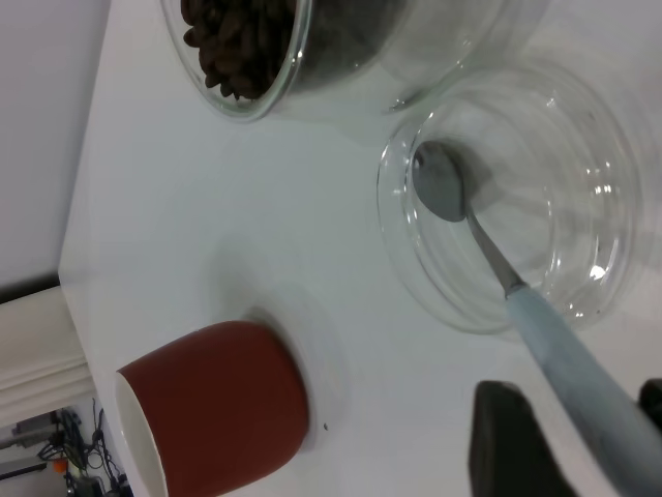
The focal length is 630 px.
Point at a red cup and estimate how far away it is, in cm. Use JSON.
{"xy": [212, 406], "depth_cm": 32.7}
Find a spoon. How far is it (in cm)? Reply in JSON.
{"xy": [622, 437], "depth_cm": 9.7}
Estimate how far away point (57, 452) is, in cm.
200.8
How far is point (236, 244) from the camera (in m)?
0.383
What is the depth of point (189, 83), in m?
0.381
